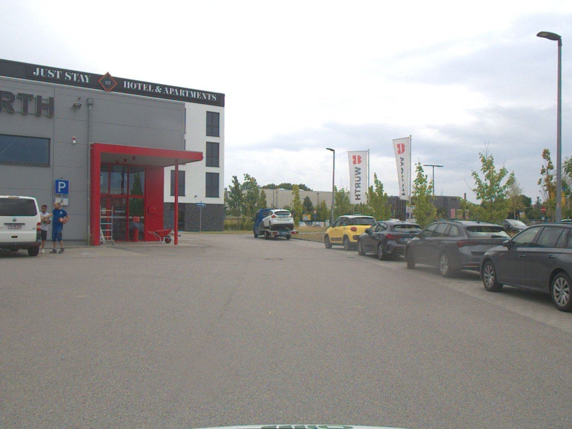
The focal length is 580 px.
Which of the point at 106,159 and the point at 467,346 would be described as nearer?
the point at 467,346

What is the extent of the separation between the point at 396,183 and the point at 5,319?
109 feet

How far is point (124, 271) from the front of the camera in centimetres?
1531

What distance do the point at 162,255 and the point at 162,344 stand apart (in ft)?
47.9

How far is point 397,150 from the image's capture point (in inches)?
1524

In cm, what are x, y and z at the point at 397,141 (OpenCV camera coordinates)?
(743, -467, 3852)

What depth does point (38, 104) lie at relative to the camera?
24489mm

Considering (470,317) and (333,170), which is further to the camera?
(333,170)

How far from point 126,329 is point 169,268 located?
8859 millimetres

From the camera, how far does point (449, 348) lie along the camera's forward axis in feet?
22.7

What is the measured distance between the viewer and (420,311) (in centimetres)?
958

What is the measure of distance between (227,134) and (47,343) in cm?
5960

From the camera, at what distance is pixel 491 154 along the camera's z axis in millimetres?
26157

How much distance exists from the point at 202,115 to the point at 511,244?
53540 mm

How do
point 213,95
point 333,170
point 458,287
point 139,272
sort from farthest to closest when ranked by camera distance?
point 213,95 > point 333,170 > point 139,272 > point 458,287

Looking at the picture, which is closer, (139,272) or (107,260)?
(139,272)

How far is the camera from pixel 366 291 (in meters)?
11.9

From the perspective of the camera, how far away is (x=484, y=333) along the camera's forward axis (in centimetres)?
783

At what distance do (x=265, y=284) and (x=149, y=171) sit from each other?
801 inches

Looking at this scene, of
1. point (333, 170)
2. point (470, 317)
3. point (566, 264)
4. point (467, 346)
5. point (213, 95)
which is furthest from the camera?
point (213, 95)

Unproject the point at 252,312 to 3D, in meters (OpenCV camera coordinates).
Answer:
(-0.53, 1.48, 9.11)

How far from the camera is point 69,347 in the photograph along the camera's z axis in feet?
21.5

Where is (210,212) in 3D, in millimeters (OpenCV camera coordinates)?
(-8297, -247, 62793)
